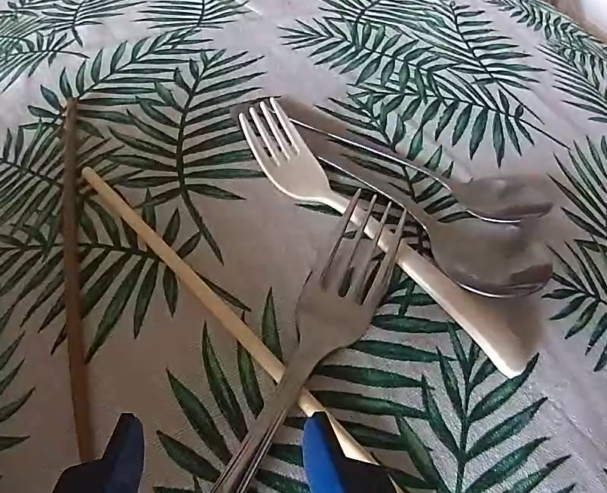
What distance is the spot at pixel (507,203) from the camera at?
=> 20.2 cm.
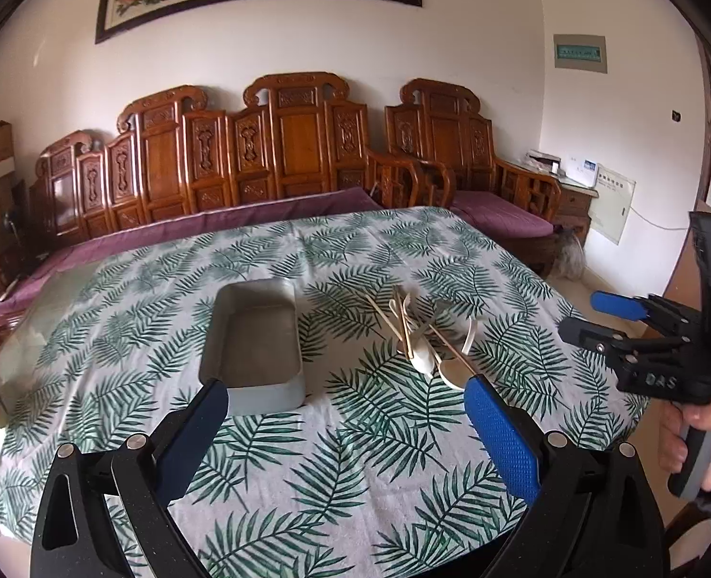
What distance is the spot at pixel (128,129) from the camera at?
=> 98.0 cm.
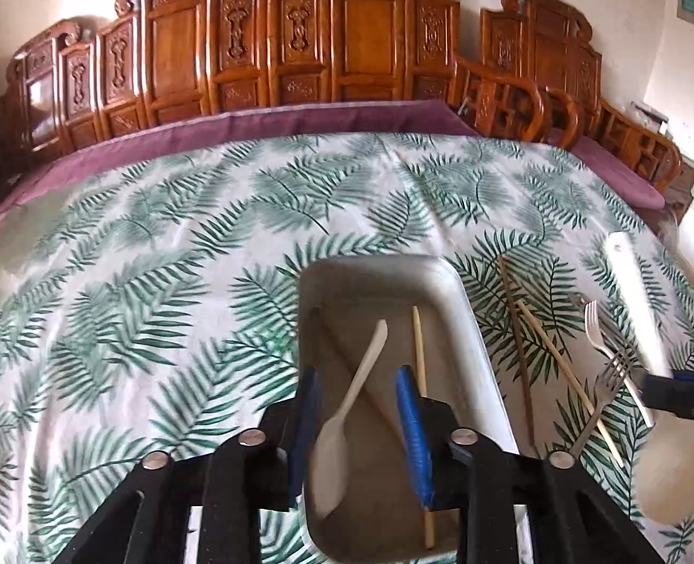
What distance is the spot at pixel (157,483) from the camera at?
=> 5.8 cm.
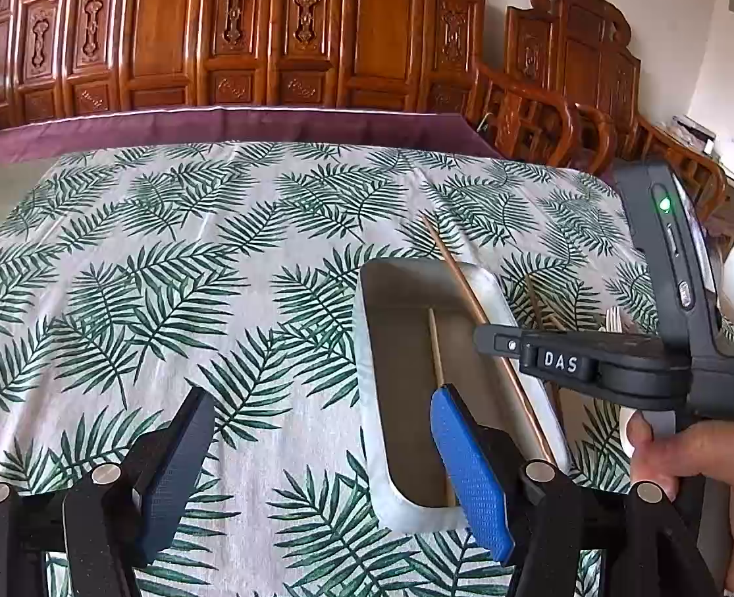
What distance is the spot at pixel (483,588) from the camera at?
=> 20.0 cm.
